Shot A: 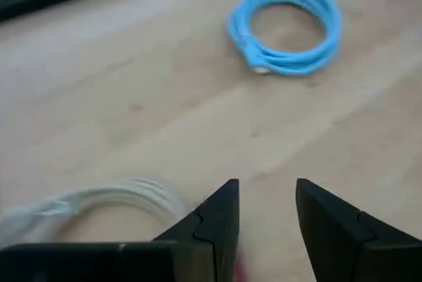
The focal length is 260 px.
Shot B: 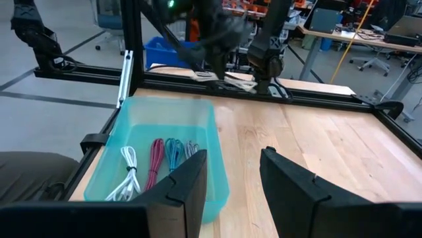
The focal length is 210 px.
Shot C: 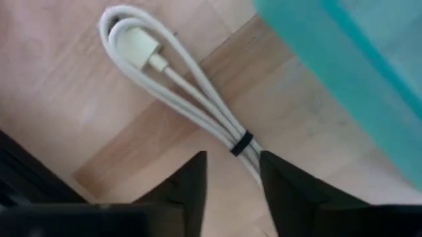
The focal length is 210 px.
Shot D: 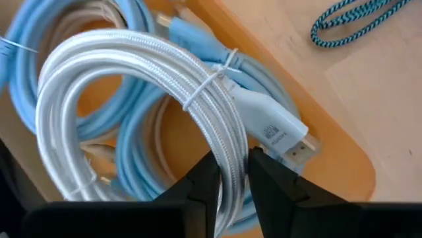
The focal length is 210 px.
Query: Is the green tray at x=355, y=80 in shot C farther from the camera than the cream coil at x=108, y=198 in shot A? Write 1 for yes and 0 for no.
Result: 0
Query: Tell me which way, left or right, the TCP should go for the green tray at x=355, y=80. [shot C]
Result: right
